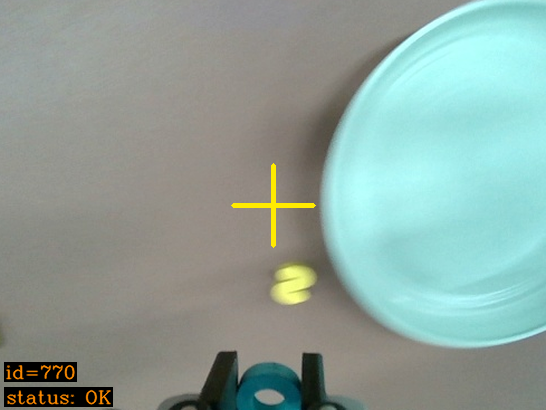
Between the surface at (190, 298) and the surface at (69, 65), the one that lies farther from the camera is the surface at (190, 298).
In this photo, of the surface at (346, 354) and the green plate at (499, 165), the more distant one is the surface at (346, 354).
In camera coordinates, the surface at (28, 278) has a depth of 26.5 centimetres.
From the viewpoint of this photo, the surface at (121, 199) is 25.2 centimetres away.
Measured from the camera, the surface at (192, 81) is 23.5 centimetres away.
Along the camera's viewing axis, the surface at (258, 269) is 26.7 centimetres out.
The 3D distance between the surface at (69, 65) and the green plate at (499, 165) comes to 24.4 centimetres.
